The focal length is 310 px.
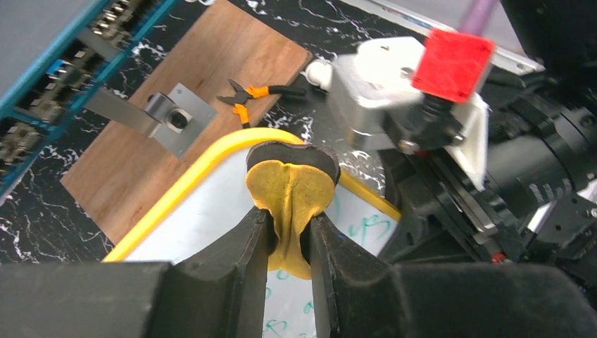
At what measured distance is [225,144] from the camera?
0.408ft

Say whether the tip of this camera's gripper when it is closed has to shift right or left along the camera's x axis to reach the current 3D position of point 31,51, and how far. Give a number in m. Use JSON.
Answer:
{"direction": "left", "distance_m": 0.159}

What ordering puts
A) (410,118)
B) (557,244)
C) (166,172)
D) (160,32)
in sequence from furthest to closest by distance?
(160,32) → (166,172) → (557,244) → (410,118)

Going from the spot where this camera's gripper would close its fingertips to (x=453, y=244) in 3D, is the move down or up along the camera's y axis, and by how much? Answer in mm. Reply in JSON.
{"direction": "down", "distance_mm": 27}

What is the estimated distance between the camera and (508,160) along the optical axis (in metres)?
0.15

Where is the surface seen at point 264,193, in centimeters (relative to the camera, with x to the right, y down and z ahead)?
(-1.1, 0.9, 12.2)

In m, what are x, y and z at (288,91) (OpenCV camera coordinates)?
(-0.007, -0.125, 0.470)

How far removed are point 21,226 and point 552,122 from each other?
29.12 inches

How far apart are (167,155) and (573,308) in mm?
525

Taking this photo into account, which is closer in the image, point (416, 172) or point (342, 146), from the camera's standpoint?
point (416, 172)

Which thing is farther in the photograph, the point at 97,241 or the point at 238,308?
the point at 97,241

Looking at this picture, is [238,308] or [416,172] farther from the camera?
[416,172]

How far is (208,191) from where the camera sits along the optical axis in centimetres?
13.6

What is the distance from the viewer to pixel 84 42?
7.74 inches

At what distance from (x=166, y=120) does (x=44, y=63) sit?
0.27 m

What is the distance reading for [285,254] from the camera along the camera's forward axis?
134mm

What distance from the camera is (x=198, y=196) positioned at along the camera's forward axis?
137 millimetres

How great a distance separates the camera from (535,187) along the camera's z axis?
0.15 m

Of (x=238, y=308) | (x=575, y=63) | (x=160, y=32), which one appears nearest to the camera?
(x=238, y=308)

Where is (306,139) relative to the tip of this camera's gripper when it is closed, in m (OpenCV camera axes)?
(0.023, -0.069, 0.322)

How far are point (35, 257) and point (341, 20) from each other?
0.66m

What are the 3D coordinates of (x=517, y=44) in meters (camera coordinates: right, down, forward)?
(0.324, -0.185, 0.434)

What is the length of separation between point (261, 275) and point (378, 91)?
0.266 feet

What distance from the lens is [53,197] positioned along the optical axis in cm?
54.1

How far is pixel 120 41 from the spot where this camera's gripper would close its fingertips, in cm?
16.9

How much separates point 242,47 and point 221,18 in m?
0.08

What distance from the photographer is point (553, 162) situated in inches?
5.61
